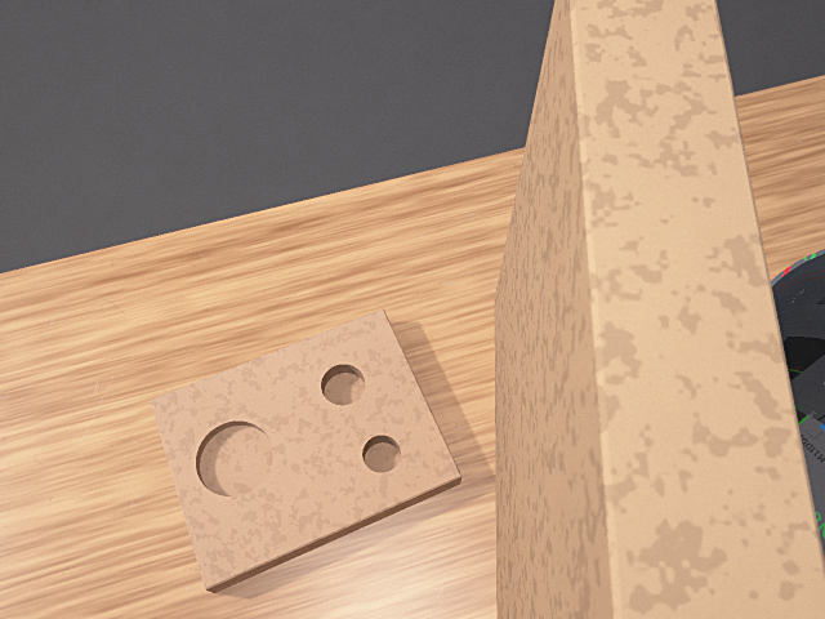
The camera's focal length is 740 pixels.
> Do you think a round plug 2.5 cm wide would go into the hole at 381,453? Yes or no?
No.
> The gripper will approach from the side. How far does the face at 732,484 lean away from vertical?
90°.
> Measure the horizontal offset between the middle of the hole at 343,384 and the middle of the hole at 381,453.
2.7 cm.
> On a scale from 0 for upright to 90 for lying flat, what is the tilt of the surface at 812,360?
8°.
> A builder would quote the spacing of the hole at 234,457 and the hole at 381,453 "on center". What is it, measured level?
4.7 cm.
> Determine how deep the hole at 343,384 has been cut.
0.8 cm.
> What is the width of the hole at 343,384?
1.5 cm.
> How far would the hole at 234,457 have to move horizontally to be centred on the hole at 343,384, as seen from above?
4.2 cm.
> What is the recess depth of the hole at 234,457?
0.5 cm.
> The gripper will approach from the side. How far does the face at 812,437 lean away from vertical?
90°.
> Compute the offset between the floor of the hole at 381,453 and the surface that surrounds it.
0.9 cm.
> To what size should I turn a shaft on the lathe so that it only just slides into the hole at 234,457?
2.5 cm.
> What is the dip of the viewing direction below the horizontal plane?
64°.
